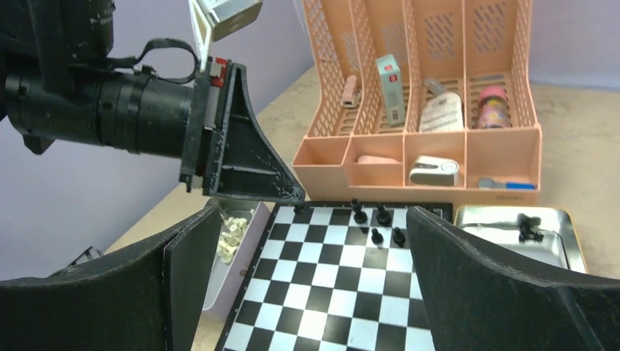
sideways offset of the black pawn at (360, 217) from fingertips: 66 mm to the right
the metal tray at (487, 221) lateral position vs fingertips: 218 mm to the right
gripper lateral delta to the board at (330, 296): 19 mm to the right
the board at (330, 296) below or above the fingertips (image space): below
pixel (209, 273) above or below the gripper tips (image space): below
